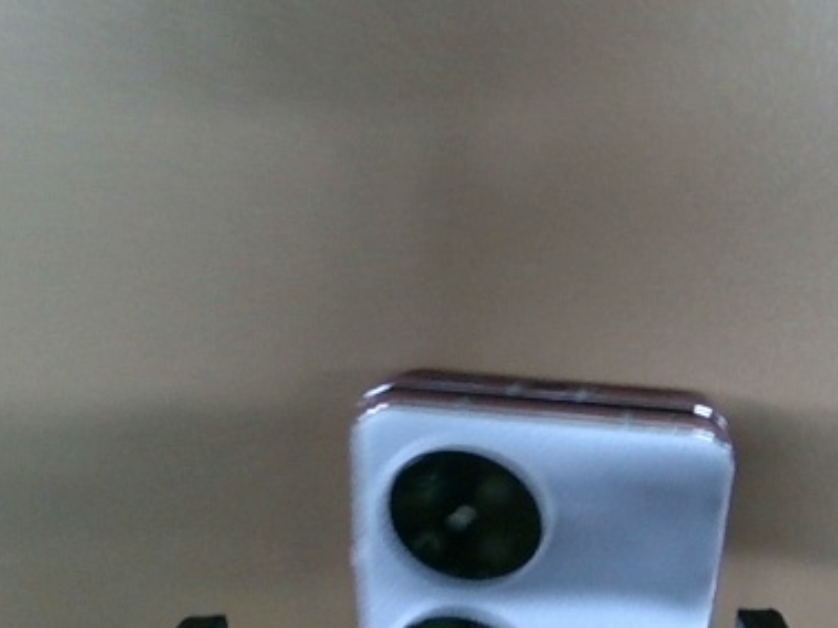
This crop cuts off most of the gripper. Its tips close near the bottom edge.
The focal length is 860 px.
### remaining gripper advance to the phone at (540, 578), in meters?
It's 0.019 m.

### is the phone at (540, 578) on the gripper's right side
Yes

